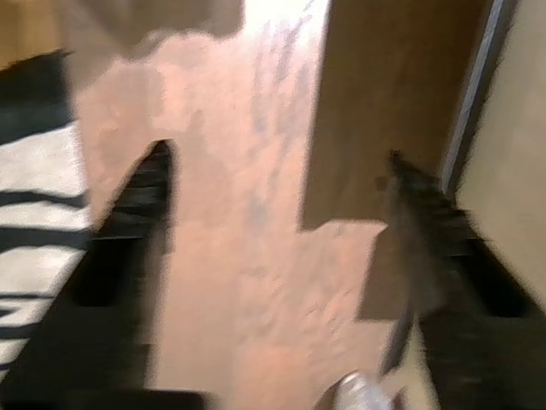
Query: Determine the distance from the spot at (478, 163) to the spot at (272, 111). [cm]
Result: 23 centimetres
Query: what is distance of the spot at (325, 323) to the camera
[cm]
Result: 77 centimetres
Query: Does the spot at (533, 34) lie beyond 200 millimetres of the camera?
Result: Yes
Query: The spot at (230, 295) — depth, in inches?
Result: 29 inches
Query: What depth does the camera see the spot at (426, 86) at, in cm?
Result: 57 centimetres
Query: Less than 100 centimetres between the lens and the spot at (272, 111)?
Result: Yes
